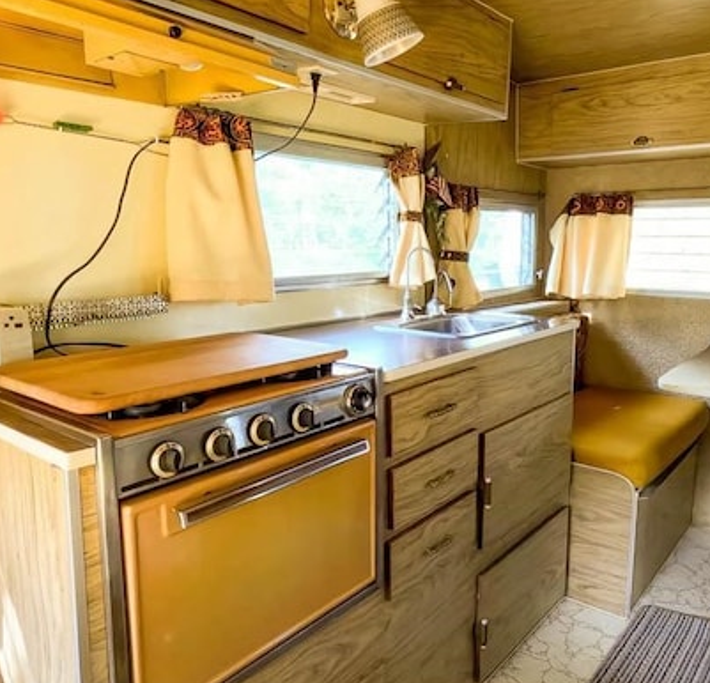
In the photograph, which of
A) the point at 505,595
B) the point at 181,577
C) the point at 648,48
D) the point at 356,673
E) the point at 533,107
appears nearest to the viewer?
the point at 181,577

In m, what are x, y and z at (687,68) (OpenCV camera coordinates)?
(1.42, -1.17, 2.42)

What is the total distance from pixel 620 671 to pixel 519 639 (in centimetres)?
35

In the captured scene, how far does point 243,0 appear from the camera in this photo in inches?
49.9

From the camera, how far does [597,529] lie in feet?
7.56

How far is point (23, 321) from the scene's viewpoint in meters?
1.39

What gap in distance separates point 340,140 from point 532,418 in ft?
3.83

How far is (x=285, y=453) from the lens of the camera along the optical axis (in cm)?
120

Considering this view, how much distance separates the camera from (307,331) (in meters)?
2.06

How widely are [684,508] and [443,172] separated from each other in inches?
77.8

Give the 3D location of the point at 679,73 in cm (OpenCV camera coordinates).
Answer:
(140, -116, 244)

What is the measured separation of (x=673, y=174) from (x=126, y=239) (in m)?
2.57

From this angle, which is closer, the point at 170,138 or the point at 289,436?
the point at 289,436

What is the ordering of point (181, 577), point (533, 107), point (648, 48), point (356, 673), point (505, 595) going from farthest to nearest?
point (533, 107) → point (648, 48) → point (505, 595) → point (356, 673) → point (181, 577)

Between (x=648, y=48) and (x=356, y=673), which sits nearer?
(x=356, y=673)

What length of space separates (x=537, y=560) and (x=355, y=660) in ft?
3.26

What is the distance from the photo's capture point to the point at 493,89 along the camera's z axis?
2.03 metres

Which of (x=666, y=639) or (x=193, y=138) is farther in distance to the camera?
(x=666, y=639)

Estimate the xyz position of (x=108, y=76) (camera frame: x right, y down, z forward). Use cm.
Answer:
(-58, -64, 156)

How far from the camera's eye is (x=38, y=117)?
1.47 metres

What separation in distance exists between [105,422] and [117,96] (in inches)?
36.4

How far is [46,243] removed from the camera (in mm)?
1522

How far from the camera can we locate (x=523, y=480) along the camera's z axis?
6.57 feet
